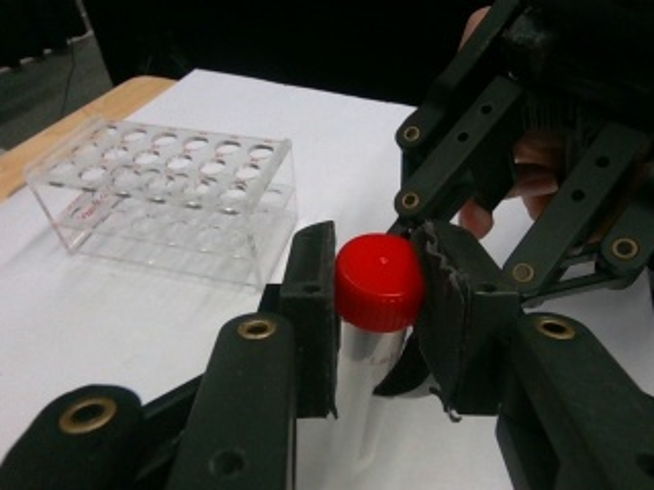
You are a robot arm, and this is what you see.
[INFO] deeper object, pixel (411, 362) vs pixel (309, 423): pixel (309, 423)
[INFO] lens-to-pixel (54, 368) distance: 265 millimetres
[INFO] depth of pixel (240, 99): 504 millimetres
